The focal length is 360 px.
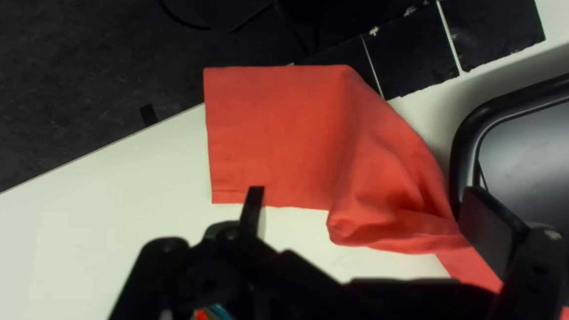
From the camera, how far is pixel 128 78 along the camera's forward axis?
119.0 centimetres

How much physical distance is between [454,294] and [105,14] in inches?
51.45

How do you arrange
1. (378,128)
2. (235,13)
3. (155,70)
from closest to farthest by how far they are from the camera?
(378,128)
(235,13)
(155,70)

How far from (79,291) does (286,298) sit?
1.191 ft

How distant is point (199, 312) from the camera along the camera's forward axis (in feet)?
1.024

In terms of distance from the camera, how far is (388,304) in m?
0.085

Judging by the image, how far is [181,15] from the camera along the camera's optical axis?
109.2 centimetres

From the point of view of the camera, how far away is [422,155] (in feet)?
0.769

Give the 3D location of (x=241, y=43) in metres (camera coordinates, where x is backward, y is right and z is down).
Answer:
(-1.084, -0.130, -0.351)

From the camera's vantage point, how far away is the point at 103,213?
13.15 inches

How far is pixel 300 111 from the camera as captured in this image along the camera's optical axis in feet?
0.859

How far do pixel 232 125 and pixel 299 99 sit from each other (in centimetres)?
5.7

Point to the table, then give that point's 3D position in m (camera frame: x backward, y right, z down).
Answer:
(96, 187), at (-0.327, -0.168, 0.024)

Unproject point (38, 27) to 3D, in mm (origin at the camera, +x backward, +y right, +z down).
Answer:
(-1198, -806, -435)

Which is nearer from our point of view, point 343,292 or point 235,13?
point 343,292

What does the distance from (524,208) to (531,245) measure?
154 millimetres

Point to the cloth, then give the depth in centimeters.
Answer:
(273, 136), 27.3 centimeters

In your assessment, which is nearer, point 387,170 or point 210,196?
point 387,170

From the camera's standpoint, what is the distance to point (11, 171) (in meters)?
1.391
